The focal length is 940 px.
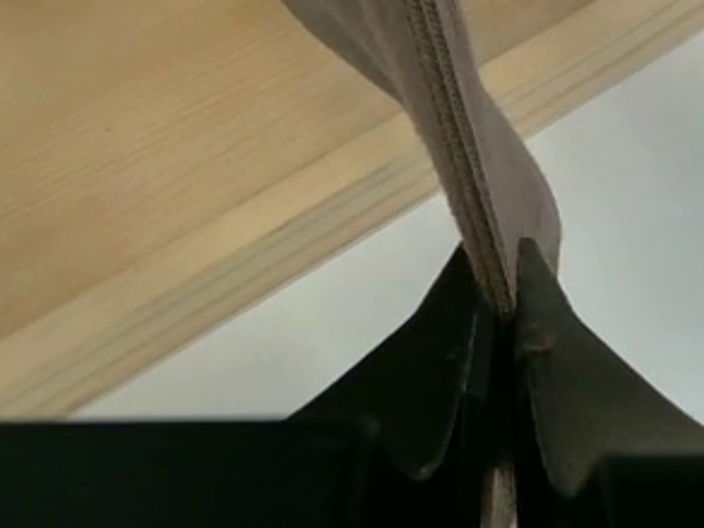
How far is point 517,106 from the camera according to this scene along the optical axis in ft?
1.22

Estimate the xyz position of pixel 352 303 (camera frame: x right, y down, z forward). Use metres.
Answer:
(0.001, 0.015, 0.378)

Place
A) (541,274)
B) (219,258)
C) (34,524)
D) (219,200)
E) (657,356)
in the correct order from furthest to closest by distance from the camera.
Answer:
(219,200) → (657,356) → (219,258) → (541,274) → (34,524)

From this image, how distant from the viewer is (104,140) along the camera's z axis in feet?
1.34

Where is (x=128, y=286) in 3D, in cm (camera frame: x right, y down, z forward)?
(-7.4, 0.7, 33.3)

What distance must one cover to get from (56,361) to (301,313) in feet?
0.30

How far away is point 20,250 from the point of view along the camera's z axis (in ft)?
1.28

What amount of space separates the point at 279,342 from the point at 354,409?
0.950 ft

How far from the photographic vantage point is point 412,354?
0.330 feet

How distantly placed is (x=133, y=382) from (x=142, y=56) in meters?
0.14

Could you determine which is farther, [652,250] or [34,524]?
[652,250]

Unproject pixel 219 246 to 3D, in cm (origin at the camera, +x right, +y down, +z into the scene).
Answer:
(-4.5, -0.7, 33.7)

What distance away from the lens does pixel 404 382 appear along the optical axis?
9.2 cm

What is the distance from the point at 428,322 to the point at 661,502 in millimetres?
77

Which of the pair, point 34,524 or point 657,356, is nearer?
point 34,524

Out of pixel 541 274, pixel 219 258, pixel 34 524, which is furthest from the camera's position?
pixel 219 258

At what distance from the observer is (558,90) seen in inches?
15.05

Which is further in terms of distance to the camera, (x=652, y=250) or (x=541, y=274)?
(x=652, y=250)

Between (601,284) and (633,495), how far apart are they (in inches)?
13.85

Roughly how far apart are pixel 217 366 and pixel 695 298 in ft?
0.62

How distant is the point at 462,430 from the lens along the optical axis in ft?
0.26

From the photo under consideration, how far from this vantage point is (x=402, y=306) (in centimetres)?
37.7

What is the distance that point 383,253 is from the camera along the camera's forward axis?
385 mm
